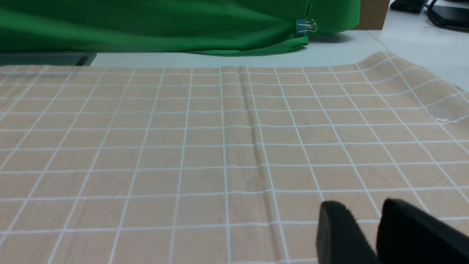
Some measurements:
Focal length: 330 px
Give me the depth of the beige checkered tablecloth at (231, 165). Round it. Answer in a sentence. The estimated depth of the beige checkered tablecloth at (231, 165) from the camera is 0.33 m.
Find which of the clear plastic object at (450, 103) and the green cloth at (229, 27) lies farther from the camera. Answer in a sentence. Of the pair the clear plastic object at (450, 103) and the green cloth at (229, 27), the one farther out is the green cloth.
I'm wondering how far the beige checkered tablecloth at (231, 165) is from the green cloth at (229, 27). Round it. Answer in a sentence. A string stretched from the green cloth at (229, 27) to the beige checkered tablecloth at (231, 165) would measure 0.28 m.
